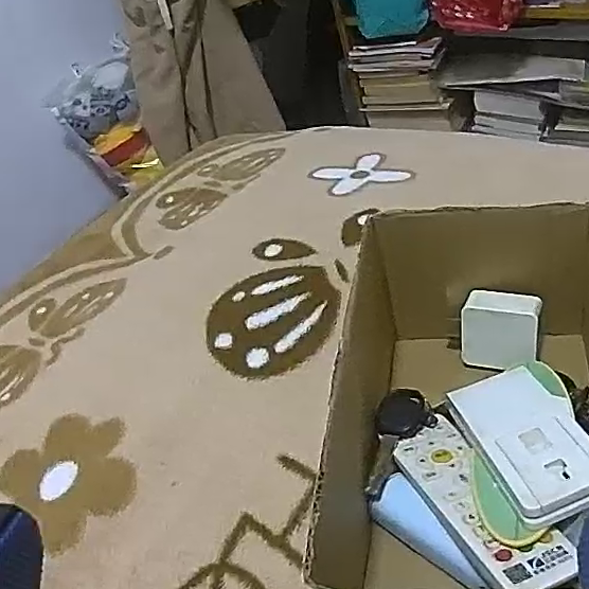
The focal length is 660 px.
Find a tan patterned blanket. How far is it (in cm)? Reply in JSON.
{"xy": [152, 565], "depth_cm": 36.0}
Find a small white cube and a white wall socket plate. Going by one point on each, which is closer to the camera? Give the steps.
Small white cube: at (501, 326), depth ≈ 39.6 cm
White wall socket plate: at (538, 448), depth ≈ 29.0 cm
Compare the depths: 29.0 < 39.6
Closer: white wall socket plate
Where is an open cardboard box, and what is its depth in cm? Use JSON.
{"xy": [353, 363], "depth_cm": 32.9}
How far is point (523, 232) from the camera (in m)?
0.380
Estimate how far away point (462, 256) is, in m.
0.403
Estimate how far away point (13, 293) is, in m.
0.668
